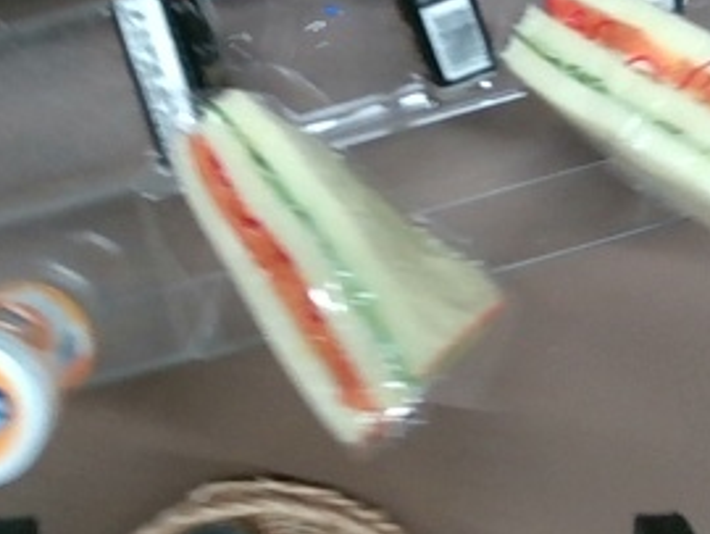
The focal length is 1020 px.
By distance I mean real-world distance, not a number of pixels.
Going straight from the spot at (148, 414) to the spot at (595, 211) covers 28.5 centimeters.
The distance from the spot at (537, 498) to the spot at (30, 243) is 33.3 centimeters.
Along the optical axis, the spot at (369, 27) is offset behind the spot at (698, 74) by 20.2 centimeters.
